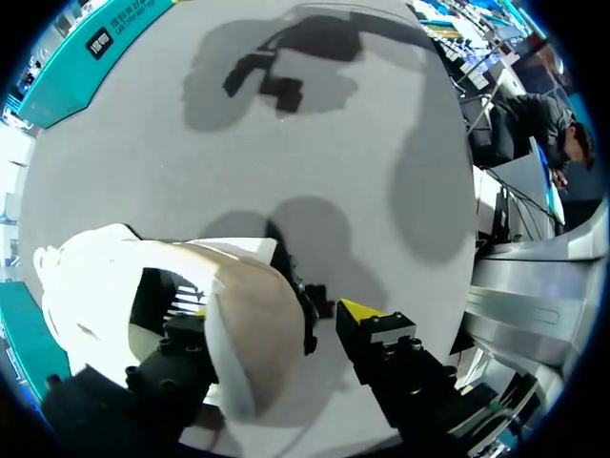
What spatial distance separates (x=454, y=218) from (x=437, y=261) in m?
0.06

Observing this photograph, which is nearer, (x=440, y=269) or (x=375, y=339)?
(x=375, y=339)

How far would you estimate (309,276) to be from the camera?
6.39 inches

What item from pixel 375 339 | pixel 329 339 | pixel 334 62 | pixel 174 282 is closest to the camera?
pixel 375 339

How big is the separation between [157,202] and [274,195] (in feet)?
0.37

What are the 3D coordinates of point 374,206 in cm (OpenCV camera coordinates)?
(6.8, -1.9, 17.2)

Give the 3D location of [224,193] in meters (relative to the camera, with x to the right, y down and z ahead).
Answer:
(-0.062, -0.029, 0.160)

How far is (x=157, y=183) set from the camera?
0.507 ft

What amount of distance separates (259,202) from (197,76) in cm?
17.8

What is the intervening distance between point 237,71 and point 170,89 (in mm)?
86

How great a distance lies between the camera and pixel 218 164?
0.16 m

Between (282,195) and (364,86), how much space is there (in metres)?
0.16

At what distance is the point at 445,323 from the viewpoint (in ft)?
0.56

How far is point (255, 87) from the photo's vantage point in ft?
0.56

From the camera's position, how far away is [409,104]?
0.609ft

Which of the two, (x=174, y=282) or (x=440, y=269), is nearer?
(x=174, y=282)

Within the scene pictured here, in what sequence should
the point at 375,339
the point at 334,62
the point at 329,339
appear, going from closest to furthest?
the point at 375,339
the point at 329,339
the point at 334,62

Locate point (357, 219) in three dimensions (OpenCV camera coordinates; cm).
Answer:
(5.2, -0.7, 16.9)

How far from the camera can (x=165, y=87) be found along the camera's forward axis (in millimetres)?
160

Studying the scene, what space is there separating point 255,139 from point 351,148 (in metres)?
0.09

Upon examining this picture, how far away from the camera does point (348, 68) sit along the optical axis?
18.1 centimetres

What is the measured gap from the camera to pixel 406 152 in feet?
0.59
